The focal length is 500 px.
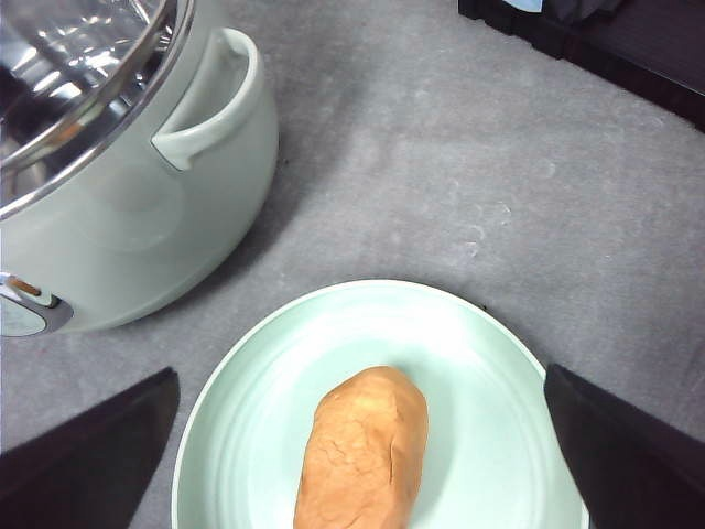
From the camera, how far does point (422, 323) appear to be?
0.282 metres

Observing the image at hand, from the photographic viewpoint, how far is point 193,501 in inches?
10.08

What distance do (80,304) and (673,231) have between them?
33.3cm

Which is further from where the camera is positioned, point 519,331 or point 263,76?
point 519,331

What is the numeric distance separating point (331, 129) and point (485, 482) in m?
0.256

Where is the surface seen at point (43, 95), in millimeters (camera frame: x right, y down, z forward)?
(-236, -124, 371)

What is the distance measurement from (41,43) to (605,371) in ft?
1.388

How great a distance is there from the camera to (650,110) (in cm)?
32.3

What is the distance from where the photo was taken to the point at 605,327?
0.272 m

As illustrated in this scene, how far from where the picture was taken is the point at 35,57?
0.357m

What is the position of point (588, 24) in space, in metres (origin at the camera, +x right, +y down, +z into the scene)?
(0.155, -0.163, 0.341)

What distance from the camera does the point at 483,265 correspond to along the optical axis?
0.990 ft

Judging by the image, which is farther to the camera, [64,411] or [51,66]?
[51,66]

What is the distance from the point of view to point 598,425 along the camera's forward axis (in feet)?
0.313

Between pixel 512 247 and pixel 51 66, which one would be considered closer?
pixel 512 247

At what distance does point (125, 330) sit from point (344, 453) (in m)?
0.193

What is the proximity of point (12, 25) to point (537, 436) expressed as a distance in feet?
1.384

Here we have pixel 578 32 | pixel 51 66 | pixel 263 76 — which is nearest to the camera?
pixel 263 76

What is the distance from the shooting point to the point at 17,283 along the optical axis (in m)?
0.242

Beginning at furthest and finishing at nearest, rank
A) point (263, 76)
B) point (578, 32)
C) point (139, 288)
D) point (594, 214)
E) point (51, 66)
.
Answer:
point (51, 66)
point (578, 32)
point (594, 214)
point (139, 288)
point (263, 76)

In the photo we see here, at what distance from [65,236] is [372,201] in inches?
7.13

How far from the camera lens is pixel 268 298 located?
12.66 inches

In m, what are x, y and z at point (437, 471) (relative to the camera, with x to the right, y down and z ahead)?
(0.039, 0.106, 0.256)
